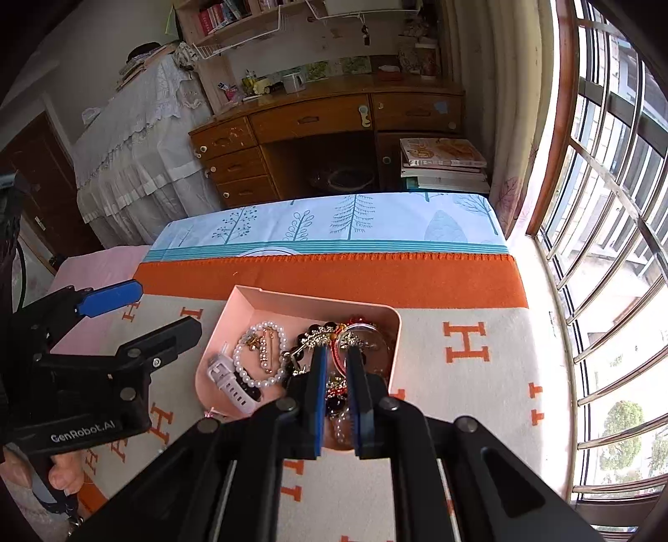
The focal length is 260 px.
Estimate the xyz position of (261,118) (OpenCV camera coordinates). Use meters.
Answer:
(-0.294, -0.682, 0.835)

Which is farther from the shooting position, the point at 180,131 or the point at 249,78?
the point at 249,78

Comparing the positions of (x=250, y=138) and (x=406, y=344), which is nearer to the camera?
(x=406, y=344)

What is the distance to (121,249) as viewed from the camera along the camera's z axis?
2.493 feet

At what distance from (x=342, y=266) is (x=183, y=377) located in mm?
245

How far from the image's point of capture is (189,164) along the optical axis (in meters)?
1.05

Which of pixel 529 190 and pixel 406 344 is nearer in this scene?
pixel 406 344

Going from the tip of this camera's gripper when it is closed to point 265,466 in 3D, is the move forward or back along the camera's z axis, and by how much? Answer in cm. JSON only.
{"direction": "back", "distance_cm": 7.6}

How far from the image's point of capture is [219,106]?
3.388ft

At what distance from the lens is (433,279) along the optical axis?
0.28 m

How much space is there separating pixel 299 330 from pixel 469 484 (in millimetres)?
238

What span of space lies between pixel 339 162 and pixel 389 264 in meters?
1.17

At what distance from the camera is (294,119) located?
2.720ft

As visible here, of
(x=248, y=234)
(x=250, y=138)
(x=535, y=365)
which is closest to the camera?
(x=535, y=365)

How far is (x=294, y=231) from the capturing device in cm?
37.3

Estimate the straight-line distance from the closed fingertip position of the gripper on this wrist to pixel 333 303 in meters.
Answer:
0.11

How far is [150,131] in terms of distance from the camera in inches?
33.72

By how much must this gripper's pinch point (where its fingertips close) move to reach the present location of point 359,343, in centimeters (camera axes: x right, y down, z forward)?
(2.2, 1.7, 10.6)

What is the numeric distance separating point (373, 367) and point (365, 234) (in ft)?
0.60

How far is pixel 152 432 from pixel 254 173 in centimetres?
112.1

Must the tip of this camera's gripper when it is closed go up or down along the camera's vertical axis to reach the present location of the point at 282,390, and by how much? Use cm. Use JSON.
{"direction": "down", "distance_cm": 6.3}

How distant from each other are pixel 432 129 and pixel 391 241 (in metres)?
0.74

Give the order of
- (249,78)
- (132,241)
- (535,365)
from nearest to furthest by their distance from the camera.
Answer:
1. (535,365)
2. (249,78)
3. (132,241)

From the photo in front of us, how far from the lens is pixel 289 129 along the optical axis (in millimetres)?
870

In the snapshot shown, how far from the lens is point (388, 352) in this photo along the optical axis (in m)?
0.23

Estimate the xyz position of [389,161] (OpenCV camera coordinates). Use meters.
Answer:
(0.216, -0.498, 0.914)

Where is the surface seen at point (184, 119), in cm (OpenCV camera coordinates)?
(-76.6, -85.4, 92.0)
